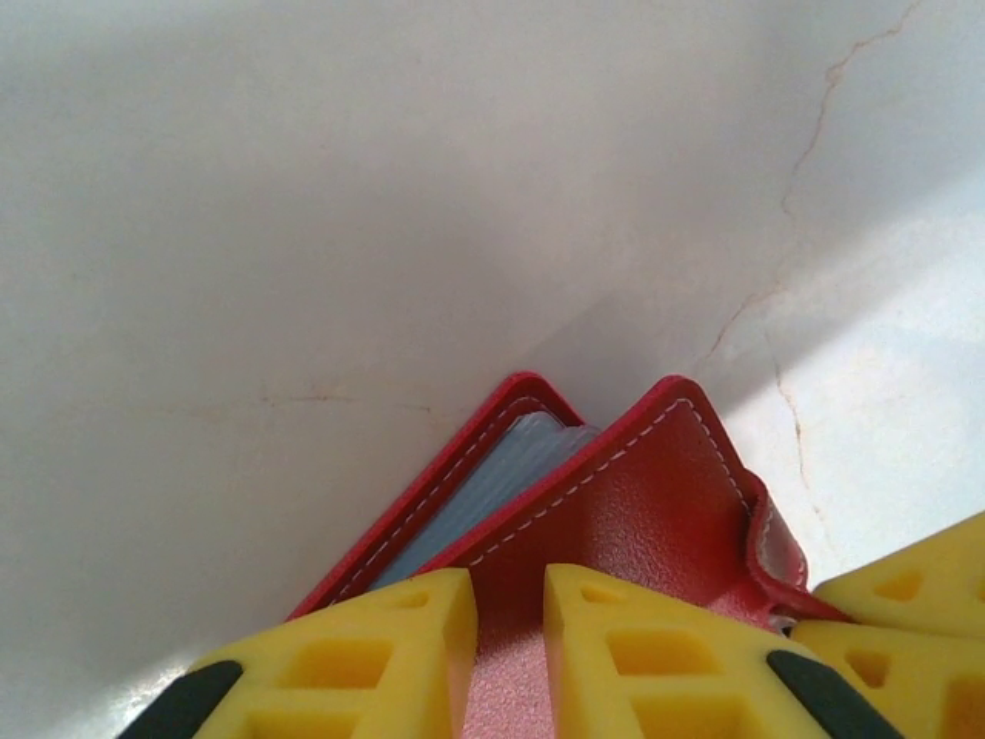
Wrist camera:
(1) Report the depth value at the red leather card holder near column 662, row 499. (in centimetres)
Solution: 10.0 centimeters
